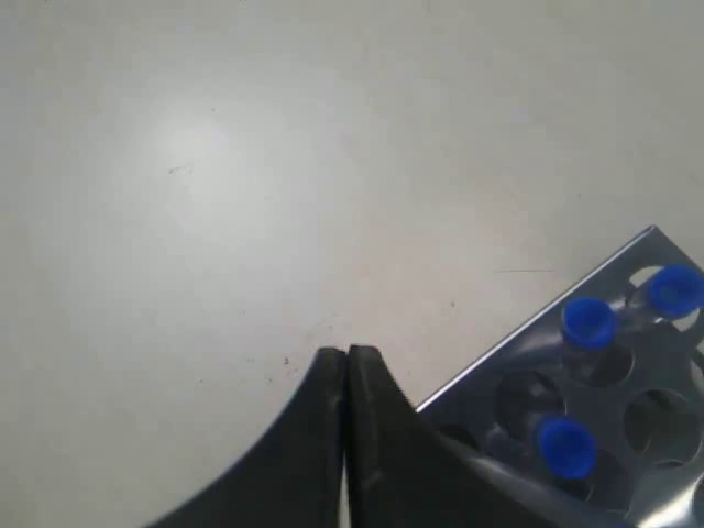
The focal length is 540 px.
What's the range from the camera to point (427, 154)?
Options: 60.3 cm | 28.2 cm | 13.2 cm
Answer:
28.2 cm
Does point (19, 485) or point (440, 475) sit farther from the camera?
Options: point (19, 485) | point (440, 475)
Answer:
point (19, 485)
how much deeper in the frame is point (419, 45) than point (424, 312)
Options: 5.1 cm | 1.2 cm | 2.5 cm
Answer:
5.1 cm
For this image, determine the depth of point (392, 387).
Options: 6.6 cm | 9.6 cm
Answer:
9.6 cm
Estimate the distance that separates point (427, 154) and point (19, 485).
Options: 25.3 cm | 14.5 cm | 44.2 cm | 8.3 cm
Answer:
25.3 cm
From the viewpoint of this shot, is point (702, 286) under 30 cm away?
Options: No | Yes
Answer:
Yes
